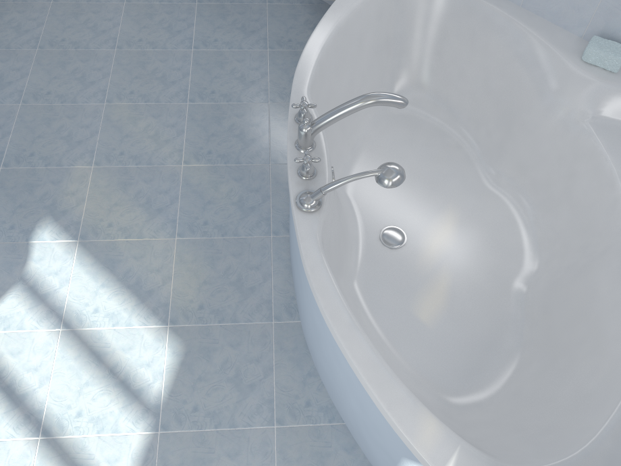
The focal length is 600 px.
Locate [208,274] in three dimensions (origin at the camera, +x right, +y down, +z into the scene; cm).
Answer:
(-34, 14, 203)

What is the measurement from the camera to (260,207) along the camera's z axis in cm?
219

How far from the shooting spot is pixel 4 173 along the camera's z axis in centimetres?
223

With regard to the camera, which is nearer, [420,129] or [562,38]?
[562,38]

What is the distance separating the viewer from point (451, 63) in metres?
2.36

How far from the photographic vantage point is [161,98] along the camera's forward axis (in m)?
2.48

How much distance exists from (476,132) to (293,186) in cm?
100

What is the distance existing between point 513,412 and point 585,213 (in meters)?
0.72

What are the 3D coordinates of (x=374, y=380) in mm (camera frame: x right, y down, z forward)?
(149, 340, 1378)

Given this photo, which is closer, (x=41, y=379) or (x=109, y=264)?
(x=41, y=379)

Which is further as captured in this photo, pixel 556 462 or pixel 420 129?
pixel 420 129

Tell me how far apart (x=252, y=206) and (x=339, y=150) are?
0.39 m

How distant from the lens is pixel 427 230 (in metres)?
2.13

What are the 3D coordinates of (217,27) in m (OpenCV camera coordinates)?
(-0.43, -0.94, 2.75)

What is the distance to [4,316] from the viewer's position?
1919 millimetres

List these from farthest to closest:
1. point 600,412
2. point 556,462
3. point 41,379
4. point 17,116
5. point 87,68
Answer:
point 87,68, point 17,116, point 41,379, point 600,412, point 556,462

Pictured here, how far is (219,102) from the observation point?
248cm

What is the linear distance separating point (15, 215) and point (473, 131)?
174 cm

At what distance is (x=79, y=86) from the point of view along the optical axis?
250cm

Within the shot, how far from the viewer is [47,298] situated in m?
1.96

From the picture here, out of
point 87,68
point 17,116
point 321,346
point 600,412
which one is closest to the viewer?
point 600,412

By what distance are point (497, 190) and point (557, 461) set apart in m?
1.17

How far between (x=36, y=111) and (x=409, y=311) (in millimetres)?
1665
